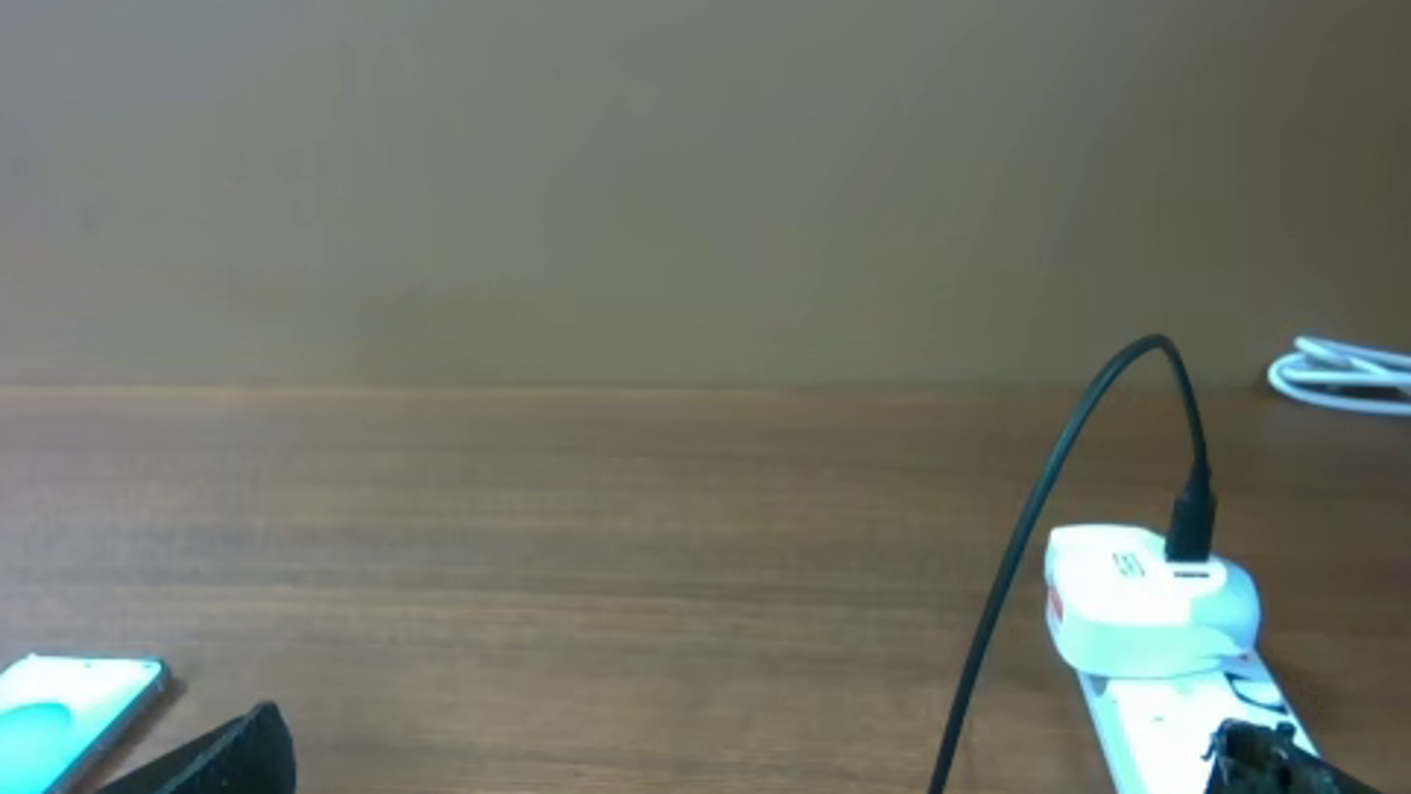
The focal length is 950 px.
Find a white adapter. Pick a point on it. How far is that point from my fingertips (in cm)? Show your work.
Where the fingertips would meet: at (749, 768), depth: about 9.5 cm
White adapter: at (1154, 622), depth: about 32.8 cm
Ahead = object depth - fingertip depth = 32.8 - 9.5 = 23.3 cm
Right of the fingertips: about 14.0 cm
Down from the fingertips: about 3.6 cm
Distance = sqrt(ahead^2 + right^2 + down^2) = sqrt(23.3^2 + 14.0^2 + 3.6^2) = 27.4 cm
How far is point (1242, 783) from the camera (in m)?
0.089
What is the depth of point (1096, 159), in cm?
58.0
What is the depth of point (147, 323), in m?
0.649
